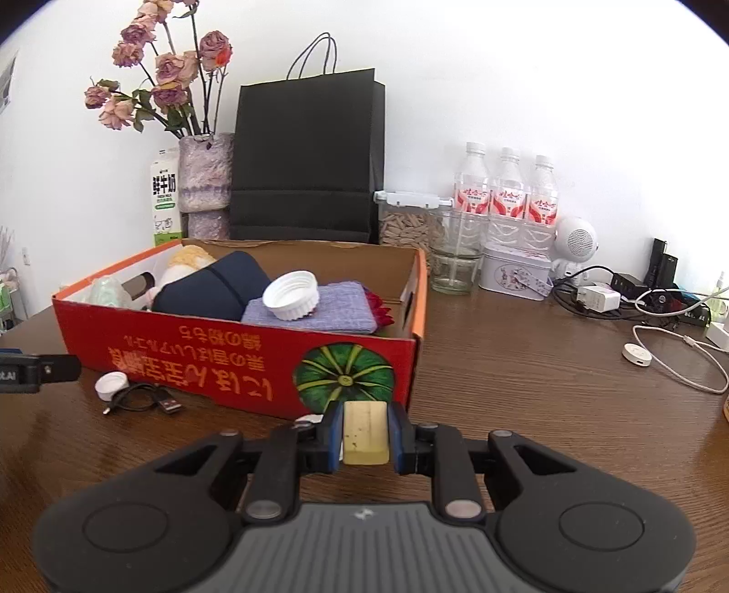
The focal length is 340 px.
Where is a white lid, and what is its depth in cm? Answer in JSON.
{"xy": [292, 294], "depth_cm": 24.5}
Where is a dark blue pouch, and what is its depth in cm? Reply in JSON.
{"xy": [214, 288], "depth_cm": 25.9}
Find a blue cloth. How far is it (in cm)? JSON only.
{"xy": [328, 310], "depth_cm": 26.0}
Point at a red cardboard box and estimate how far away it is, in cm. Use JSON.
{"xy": [205, 347], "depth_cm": 19.6}
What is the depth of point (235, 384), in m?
0.207
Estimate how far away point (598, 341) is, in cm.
34.7
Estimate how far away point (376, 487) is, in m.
0.172
